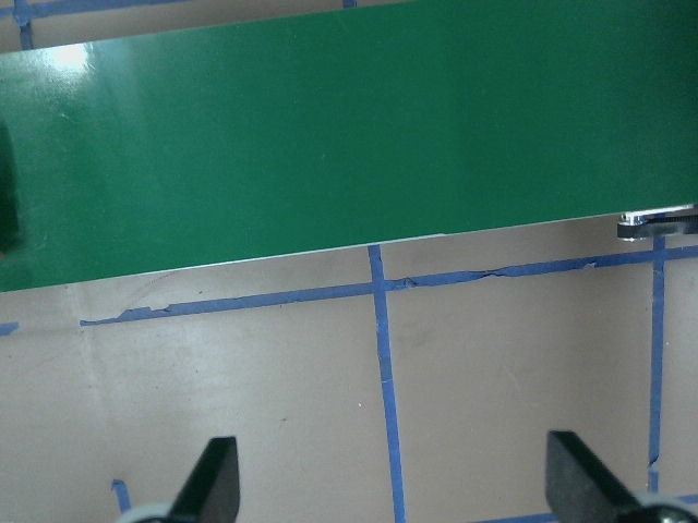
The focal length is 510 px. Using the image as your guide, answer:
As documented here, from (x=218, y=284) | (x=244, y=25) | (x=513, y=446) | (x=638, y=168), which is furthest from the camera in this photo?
(x=513, y=446)

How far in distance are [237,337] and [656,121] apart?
0.350m

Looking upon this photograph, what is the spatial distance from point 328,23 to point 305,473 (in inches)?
14.47

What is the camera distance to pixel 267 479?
0.455 m

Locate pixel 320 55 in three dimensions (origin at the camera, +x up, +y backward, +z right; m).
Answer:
(0.131, -0.322, -0.020)

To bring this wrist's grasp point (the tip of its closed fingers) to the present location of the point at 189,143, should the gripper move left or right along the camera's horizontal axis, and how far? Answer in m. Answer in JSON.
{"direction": "left", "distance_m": 0.117}

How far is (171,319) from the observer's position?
42.3 cm

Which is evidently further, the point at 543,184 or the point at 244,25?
the point at 543,184

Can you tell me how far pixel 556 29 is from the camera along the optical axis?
0.323m

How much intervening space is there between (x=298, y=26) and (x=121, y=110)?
4.91 inches

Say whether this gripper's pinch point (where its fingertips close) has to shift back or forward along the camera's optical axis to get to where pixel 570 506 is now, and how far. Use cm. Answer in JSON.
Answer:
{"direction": "back", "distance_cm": 3.2}

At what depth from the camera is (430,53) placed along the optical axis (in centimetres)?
32.4

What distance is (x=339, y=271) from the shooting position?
0.420 metres

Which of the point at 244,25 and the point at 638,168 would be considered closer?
the point at 244,25

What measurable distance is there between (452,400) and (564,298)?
131mm

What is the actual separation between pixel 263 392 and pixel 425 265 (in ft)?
0.583

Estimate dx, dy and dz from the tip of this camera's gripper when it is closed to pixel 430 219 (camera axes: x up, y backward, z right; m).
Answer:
(0.086, -0.182, 0.041)

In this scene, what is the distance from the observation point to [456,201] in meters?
0.341

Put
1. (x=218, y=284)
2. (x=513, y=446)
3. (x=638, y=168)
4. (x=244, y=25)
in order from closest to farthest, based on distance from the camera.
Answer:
1. (x=244, y=25)
2. (x=638, y=168)
3. (x=218, y=284)
4. (x=513, y=446)

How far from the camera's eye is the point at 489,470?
1.512ft

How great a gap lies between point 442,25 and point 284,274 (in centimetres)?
21.9

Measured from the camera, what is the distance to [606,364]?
444 millimetres

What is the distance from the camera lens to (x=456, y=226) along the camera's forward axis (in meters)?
0.343

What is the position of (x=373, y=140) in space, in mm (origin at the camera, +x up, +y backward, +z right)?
(80, -333, 15)

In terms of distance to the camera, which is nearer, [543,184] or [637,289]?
[543,184]

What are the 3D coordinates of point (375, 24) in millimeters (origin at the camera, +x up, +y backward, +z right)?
(149, -318, 15)

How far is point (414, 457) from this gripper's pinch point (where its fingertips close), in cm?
32.1
